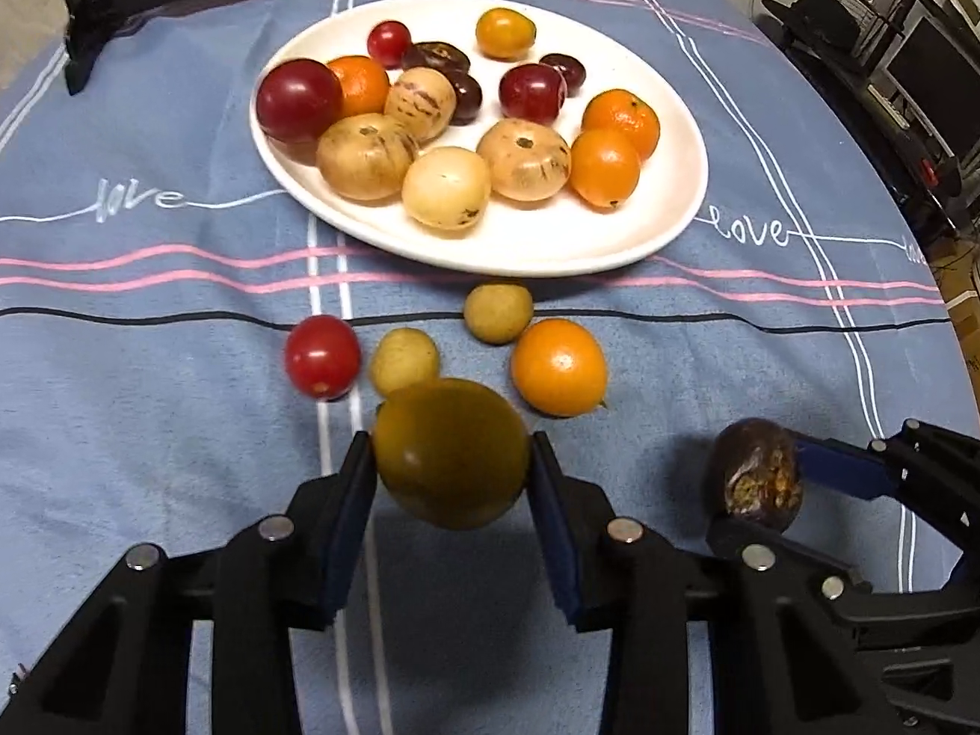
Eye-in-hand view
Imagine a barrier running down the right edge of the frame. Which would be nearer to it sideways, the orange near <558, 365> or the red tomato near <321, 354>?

the orange

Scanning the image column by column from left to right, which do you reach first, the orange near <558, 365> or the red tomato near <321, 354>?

the red tomato

